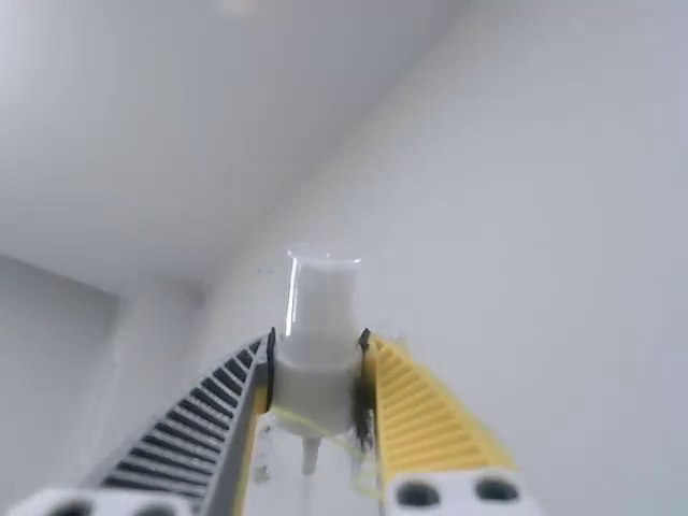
point 145,281 vs point 599,313 depth delta	83 centimetres.
point 42,326 vs point 319,165 depth delta	23 centimetres.
sensor-to-point 80,68 distance	75 centimetres.
